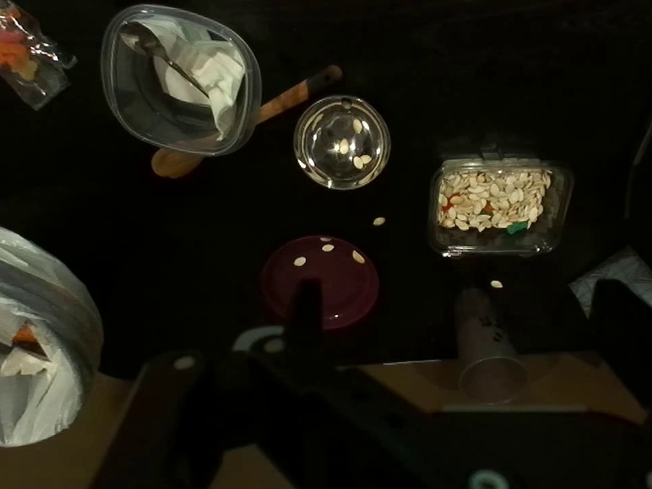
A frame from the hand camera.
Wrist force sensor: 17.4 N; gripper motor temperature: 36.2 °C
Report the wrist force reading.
17.4 N
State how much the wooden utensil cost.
I can't tell its price from a photo.
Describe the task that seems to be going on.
Moving or sorting pale seeds between containers
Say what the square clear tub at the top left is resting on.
A wooden-handled utensil
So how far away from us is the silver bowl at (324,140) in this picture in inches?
about 25.3 inches
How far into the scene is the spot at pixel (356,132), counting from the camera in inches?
about 25.5 inches
